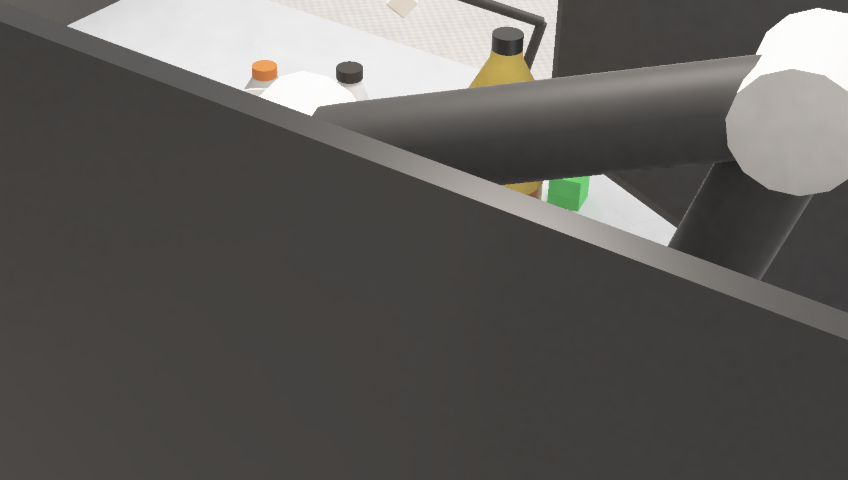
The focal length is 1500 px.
[INFO] front-most of the block at <568, 192>, the point at <789, 318>: the point at <789, 318>
[INFO] front-most of the point at <648, 202>, the point at <196, 69>: the point at <648, 202>
[INFO] front-most of the point at <551, 194>, the point at <481, 55>: the point at <551, 194>
[INFO] lens-to-point at <618, 178> distance: 1.56 meters
[INFO] estimated depth of the point at <537, 195>: 1.48 meters
[INFO] the point at <648, 202> → the block at <568, 192> length: 0.21 meters
[INFO] spatial distance the point at <551, 194> to the point at <196, 69>: 0.55 meters
[INFO] the point at <537, 195> ↔ the point at <618, 178> distance: 0.12 meters
